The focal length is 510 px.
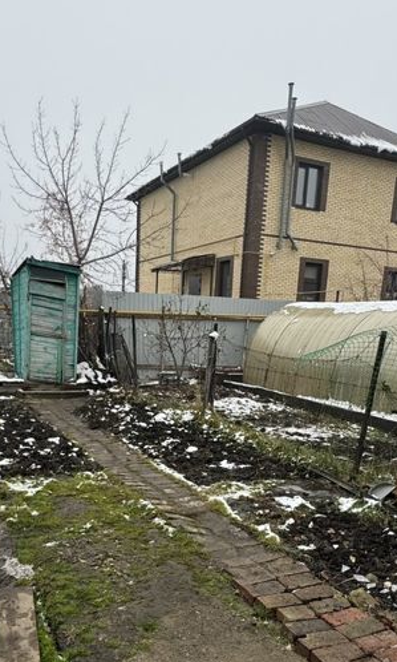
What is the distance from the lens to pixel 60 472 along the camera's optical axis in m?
5.60

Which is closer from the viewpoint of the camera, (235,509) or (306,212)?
(235,509)

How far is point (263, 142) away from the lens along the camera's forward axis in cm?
1771

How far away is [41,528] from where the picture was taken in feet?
13.3

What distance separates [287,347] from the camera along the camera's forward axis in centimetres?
1183

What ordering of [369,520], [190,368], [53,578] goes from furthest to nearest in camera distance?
1. [190,368]
2. [369,520]
3. [53,578]

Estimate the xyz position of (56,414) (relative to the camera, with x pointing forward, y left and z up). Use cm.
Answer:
(941, 271, -160)

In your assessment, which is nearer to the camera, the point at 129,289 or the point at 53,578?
the point at 53,578

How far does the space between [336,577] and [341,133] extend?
60.9 ft

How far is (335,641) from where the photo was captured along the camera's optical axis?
264 centimetres

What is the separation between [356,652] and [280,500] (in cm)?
232

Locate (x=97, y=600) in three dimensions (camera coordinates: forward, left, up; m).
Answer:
(2.98, 0.64, -1.71)

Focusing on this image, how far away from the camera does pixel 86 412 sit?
369 inches

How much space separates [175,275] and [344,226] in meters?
7.65

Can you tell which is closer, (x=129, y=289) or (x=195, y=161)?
(x=195, y=161)

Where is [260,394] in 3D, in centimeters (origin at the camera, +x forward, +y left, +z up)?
(1177, -143, -152)

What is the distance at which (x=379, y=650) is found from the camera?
258 centimetres

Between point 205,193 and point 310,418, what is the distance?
1293 centimetres

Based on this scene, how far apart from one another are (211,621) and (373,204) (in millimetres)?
19463

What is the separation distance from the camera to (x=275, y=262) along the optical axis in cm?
1835

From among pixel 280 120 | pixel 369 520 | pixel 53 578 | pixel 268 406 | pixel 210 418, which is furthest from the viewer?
pixel 280 120

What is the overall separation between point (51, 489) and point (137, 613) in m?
2.39

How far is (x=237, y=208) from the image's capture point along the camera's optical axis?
60.8 ft
